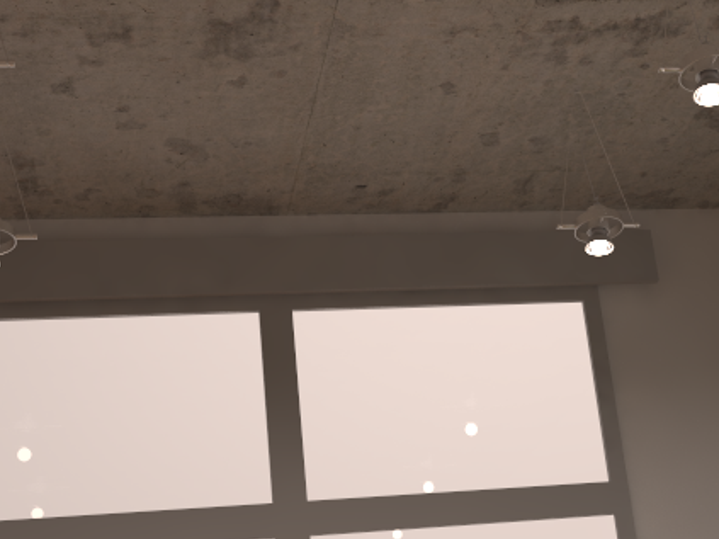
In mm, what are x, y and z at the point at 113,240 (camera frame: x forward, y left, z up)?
(4512, 722, 84)

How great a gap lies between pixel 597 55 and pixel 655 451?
1328 millimetres

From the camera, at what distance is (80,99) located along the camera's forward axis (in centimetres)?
391

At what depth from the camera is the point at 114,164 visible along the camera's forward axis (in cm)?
426

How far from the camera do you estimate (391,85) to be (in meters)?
3.97

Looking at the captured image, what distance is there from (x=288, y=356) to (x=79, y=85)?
1080mm

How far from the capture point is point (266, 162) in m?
4.33

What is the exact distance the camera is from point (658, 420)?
181 inches

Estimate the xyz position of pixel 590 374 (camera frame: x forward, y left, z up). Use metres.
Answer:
(4.61, -0.72, -0.33)

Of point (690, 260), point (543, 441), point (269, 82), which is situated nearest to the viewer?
point (269, 82)

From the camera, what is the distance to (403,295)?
4.62m

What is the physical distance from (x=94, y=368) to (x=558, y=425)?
139 cm

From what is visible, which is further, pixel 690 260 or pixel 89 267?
pixel 690 260

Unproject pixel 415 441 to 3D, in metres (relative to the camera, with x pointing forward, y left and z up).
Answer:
(4.45, -0.17, -0.51)

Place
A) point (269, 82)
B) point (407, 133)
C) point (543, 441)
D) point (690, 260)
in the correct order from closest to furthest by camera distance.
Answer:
point (269, 82) < point (407, 133) < point (543, 441) < point (690, 260)

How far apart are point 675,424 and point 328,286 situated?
1.16m

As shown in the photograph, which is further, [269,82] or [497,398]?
[497,398]

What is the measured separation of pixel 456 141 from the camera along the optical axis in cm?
430

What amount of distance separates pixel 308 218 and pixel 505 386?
80 cm

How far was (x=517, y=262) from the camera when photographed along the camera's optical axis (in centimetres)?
468

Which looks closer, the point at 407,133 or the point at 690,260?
the point at 407,133

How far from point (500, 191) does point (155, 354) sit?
1.16m

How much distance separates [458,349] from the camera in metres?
4.59
